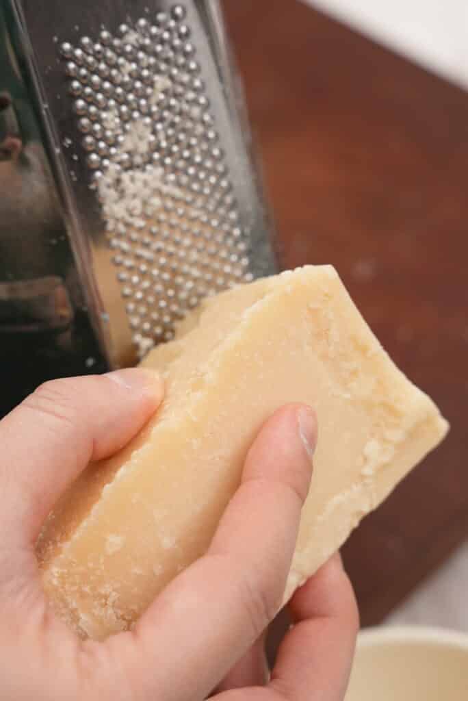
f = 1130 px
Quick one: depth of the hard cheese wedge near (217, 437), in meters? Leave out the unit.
0.255

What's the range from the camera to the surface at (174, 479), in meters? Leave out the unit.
0.251

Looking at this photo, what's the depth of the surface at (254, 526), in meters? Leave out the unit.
0.234

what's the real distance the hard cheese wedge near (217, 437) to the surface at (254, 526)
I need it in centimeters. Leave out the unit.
2.8

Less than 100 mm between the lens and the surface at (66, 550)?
no

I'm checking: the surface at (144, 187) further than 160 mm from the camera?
yes

